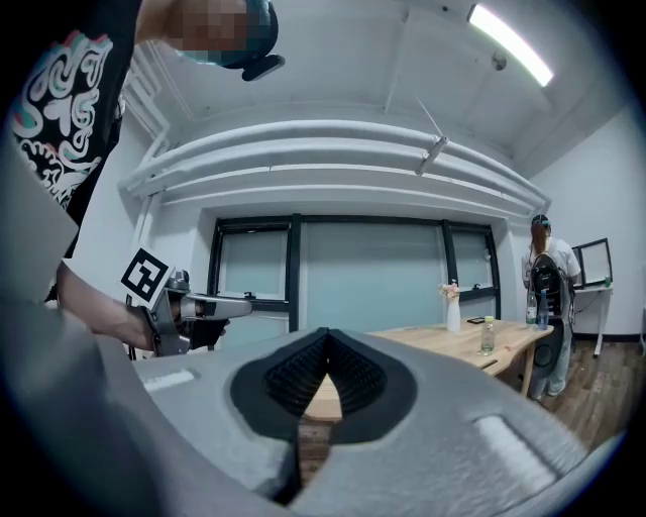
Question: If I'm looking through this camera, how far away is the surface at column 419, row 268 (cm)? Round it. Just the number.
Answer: 159

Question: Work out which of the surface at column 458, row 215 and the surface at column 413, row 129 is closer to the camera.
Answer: surface at column 413, row 129

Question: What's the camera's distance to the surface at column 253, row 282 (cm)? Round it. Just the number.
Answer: 155

